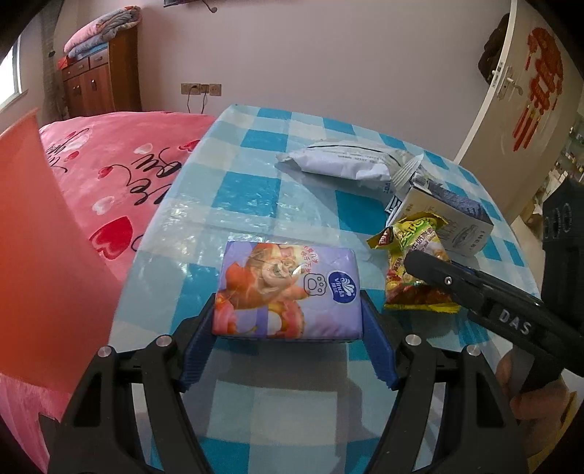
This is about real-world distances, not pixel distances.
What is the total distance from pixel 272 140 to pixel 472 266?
0.977ft

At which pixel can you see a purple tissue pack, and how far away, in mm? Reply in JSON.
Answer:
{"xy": [288, 288], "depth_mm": 104}

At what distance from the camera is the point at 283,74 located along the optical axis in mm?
1093

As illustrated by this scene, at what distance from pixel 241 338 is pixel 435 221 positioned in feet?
0.566

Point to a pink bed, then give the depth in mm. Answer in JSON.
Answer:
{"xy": [120, 175], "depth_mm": 356}

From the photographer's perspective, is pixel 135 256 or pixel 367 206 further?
pixel 367 206

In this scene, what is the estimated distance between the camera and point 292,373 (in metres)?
0.113

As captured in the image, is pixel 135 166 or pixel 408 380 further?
pixel 135 166

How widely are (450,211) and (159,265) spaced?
246 millimetres

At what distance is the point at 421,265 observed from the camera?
122 millimetres

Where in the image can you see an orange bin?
(44, 255)

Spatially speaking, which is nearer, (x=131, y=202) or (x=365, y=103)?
(x=131, y=202)

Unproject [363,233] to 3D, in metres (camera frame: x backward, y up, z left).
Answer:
(-0.195, 0.005, -0.067)

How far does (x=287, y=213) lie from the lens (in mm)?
192

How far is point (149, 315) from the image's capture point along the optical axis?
0.377 feet

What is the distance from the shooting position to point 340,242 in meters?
0.182

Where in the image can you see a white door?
(526,91)

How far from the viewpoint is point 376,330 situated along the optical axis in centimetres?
8.3

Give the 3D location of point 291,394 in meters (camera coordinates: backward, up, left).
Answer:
(-0.105, -0.089, -0.001)

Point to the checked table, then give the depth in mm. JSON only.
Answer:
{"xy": [256, 204], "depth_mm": 192}

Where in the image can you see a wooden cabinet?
(99, 80)

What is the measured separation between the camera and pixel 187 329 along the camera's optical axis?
8.1 centimetres

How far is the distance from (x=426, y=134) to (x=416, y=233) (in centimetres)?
144.5
